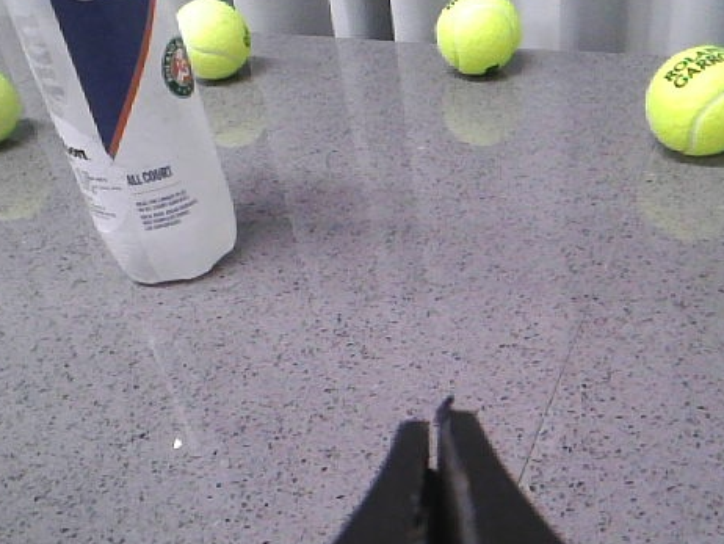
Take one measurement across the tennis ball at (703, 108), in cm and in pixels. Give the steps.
Physical size ≈ 6.2 cm
Edges: (703, 46), (703, 154)
Apparent size = 154 - 46 = 108 px
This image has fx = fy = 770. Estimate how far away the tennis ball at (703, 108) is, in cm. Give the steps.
Distance = focal length * physical size / apparent size = 770 * 6.2 / 108 = 44.2 cm
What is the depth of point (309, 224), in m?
0.457
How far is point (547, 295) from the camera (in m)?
0.379
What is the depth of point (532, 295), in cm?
38.0
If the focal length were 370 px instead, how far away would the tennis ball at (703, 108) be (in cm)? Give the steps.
Distance = focal length * physical size / apparent size = 370 * 6.2 / 108 = 21.2 cm
